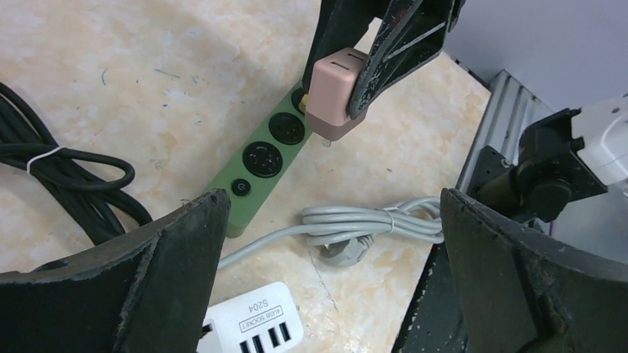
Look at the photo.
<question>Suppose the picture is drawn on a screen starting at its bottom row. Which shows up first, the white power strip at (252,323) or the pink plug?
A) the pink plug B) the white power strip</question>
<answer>B</answer>
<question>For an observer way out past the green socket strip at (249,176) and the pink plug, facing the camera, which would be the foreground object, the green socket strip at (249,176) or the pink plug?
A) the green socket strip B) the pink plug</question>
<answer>A</answer>
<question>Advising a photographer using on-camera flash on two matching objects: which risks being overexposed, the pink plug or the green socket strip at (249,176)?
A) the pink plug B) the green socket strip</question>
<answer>A</answer>
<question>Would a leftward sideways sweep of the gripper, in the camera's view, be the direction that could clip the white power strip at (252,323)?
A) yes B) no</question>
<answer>A</answer>
